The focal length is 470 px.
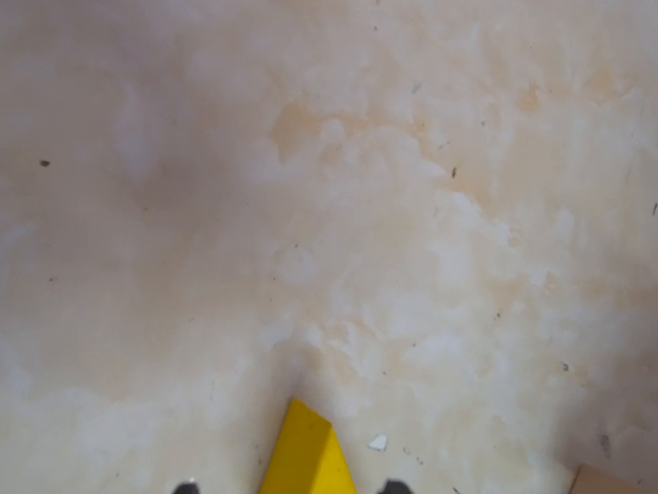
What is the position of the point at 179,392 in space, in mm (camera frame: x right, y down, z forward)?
(-47, 42, 144)

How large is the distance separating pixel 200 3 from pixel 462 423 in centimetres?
17.4

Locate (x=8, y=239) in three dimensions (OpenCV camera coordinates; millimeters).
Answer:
(-88, -2, 123)

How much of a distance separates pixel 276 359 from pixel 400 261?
2.32 inches

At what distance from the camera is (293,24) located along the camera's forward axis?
163mm

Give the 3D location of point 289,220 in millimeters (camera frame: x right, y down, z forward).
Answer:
(-14, -8, 162)

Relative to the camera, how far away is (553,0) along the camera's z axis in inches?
8.80

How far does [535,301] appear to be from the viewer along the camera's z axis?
0.216 m

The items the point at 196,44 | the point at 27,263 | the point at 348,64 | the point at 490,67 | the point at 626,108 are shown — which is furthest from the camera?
the point at 626,108

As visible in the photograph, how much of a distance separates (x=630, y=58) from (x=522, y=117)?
8.2cm

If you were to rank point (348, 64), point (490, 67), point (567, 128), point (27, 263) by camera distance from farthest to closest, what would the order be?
point (567, 128), point (490, 67), point (348, 64), point (27, 263)

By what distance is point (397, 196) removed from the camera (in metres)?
0.183

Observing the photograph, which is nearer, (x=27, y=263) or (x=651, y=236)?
(x=27, y=263)

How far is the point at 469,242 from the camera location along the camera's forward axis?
19.9cm

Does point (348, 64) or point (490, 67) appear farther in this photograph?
point (490, 67)

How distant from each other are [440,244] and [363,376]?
2.24 inches

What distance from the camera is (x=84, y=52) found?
0.132 metres

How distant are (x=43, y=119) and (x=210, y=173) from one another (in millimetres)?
49

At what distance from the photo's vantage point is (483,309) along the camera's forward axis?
20.2cm

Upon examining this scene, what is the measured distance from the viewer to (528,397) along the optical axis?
0.213 m

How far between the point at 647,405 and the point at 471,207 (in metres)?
0.141

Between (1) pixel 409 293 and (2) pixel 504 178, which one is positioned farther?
(2) pixel 504 178

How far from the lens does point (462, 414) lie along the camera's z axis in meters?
0.196
